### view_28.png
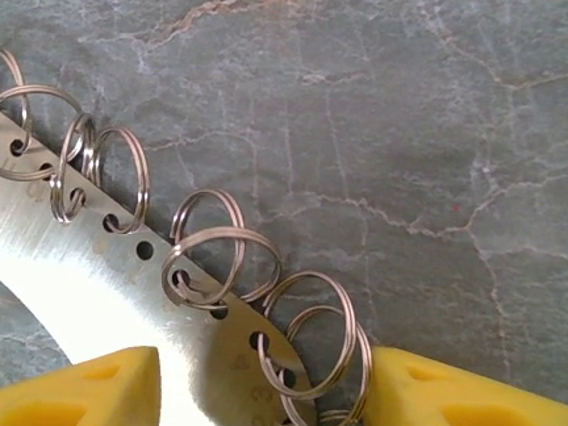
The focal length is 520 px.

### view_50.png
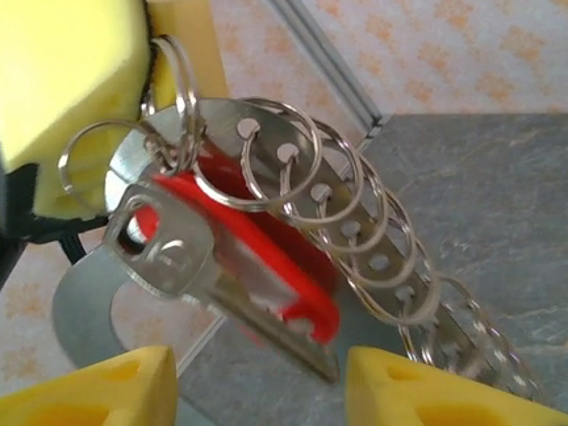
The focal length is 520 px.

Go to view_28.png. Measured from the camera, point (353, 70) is 9.9 centimeters away.
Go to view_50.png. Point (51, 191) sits 10.8 centimeters from the camera.
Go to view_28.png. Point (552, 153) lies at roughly 9.1 centimeters from the camera.
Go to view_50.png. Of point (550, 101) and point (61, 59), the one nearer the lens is point (61, 59).
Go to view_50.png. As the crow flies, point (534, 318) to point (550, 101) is 30.9 centimeters.
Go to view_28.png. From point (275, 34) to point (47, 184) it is 6.2 centimeters.
